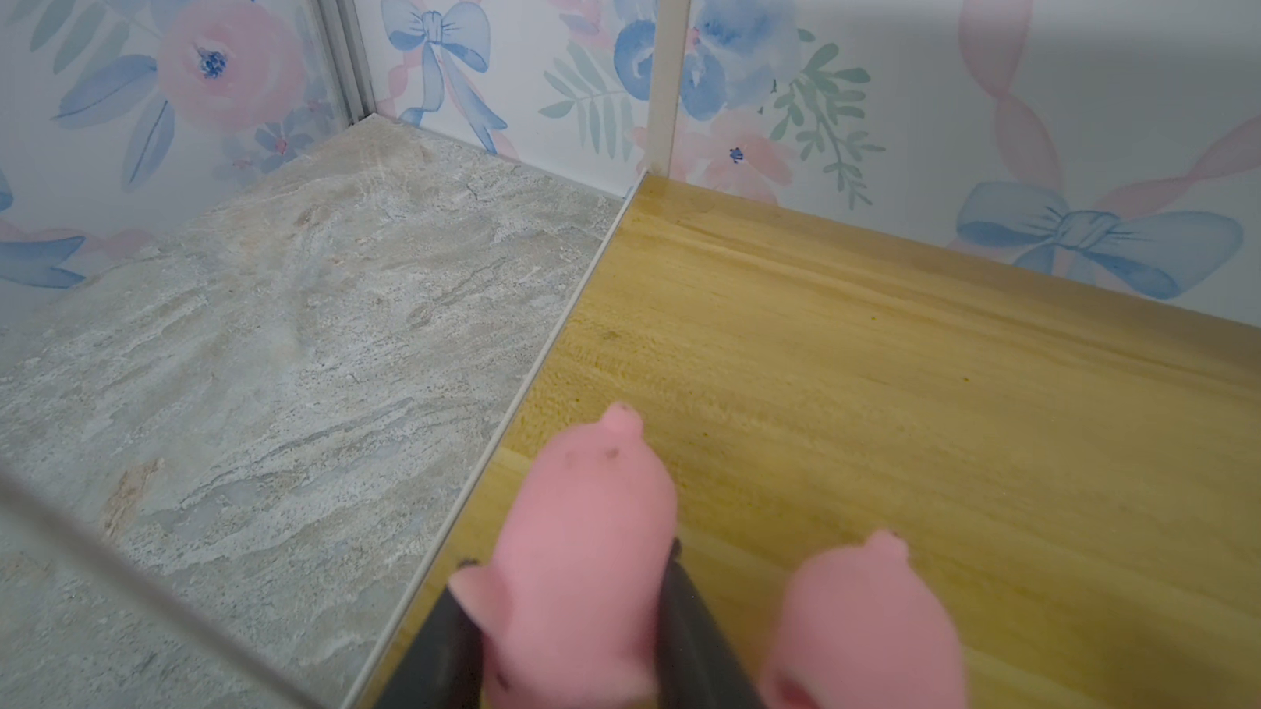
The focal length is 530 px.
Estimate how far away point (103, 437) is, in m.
0.32
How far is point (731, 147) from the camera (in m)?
0.46
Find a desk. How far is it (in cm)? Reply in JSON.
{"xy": [264, 349], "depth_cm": 37.1}
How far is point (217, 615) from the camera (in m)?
0.26
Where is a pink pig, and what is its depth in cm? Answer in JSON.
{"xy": [580, 535], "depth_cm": 8.2}
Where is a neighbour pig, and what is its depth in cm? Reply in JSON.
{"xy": [865, 639], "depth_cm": 8.6}
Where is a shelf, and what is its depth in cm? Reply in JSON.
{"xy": [913, 390], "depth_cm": 15.5}
